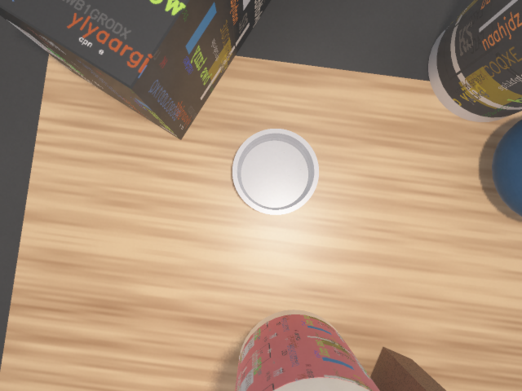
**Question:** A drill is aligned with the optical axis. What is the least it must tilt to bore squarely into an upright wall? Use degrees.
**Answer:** 87°

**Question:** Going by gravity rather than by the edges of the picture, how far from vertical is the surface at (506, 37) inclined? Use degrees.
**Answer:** 0°

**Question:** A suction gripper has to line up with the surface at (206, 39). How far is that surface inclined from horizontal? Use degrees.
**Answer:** 90°

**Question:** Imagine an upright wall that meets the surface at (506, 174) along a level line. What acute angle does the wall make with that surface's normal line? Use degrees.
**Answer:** 77°

